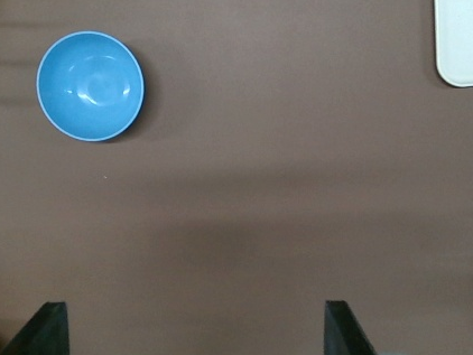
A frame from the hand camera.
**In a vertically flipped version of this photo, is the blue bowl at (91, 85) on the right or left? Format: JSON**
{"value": "left"}

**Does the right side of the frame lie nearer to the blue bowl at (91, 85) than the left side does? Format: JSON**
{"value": "no"}

